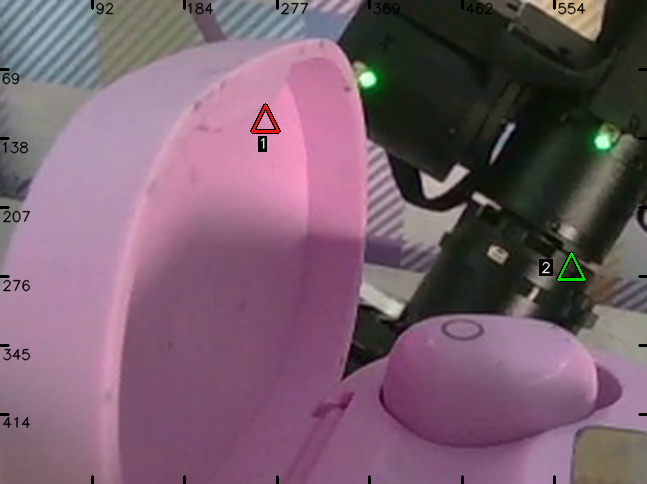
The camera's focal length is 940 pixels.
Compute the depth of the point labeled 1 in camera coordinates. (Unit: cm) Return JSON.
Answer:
{"estimate_cm": 9.1}
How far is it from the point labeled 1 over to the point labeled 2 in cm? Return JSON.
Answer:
{"estimate_cm": 26.1}
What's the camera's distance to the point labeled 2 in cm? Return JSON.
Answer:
{"estimate_cm": 33.3}
